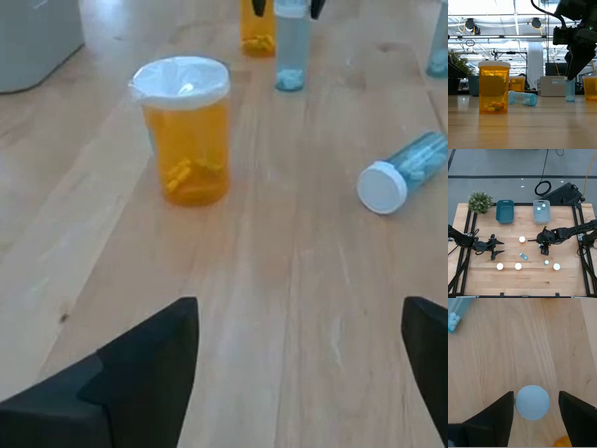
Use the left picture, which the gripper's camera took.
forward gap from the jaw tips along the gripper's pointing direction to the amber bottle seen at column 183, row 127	0.11 m.
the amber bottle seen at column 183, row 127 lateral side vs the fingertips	Left.
